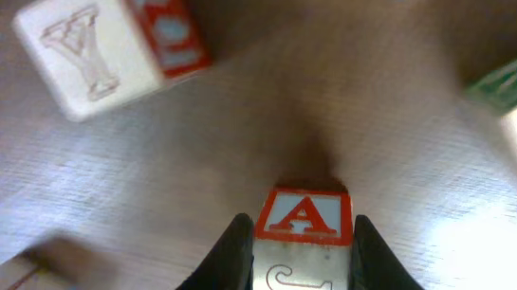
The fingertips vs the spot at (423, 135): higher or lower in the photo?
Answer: lower
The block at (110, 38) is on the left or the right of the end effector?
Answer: left
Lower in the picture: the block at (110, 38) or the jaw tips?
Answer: the jaw tips
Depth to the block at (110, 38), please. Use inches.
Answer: 2.9
